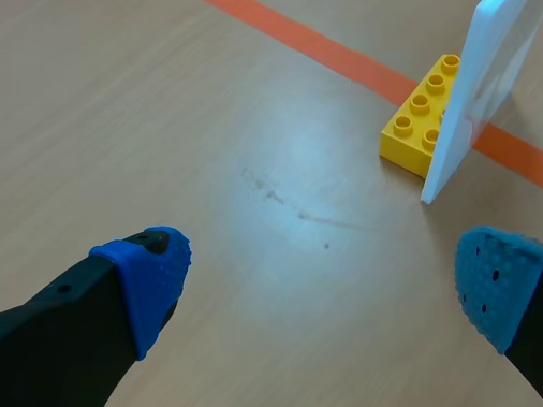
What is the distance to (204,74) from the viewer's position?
10.55 inches

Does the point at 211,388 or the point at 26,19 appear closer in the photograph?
the point at 211,388

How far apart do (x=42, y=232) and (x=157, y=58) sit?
0.13 meters

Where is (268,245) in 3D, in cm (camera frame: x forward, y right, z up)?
(20.6, -0.1, -2.1)

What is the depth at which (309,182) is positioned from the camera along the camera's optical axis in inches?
8.65

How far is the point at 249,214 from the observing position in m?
0.22

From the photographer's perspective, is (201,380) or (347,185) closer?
(201,380)

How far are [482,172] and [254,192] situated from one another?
0.379 feet

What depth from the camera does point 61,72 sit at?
0.29 meters

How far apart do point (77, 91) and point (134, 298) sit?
0.22 metres

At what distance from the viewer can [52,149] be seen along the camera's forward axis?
25.7 centimetres

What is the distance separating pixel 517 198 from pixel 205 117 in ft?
0.57

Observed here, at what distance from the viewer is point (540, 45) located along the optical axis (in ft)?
0.79

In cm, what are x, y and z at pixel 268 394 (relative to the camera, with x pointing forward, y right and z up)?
(17.3, -0.1, -8.0)

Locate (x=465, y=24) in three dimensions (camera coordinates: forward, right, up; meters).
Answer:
(0.258, 0.119, 0.110)

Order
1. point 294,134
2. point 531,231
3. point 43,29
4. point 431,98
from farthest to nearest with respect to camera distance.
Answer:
point 43,29 > point 294,134 > point 431,98 > point 531,231

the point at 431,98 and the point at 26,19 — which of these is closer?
the point at 431,98

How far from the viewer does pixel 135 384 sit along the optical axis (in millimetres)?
184

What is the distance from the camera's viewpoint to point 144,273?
10.4 cm

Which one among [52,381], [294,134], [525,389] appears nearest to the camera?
[52,381]

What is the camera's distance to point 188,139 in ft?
0.81

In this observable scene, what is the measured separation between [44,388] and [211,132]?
0.611 ft

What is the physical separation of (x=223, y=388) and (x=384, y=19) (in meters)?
0.23
